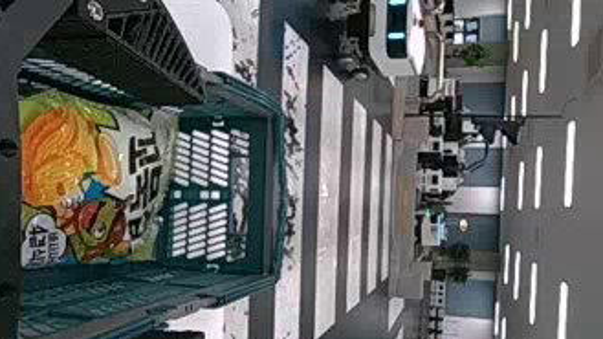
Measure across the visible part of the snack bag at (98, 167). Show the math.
Actual span ≈ 14.4 cm
Opposite edges: (98, 104), (100, 262)
Apparent span = √((100 - 98)² + (262 - 104)²) = 158 px
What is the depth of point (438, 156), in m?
8.908
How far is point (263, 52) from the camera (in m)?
2.213
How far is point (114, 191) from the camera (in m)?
0.356
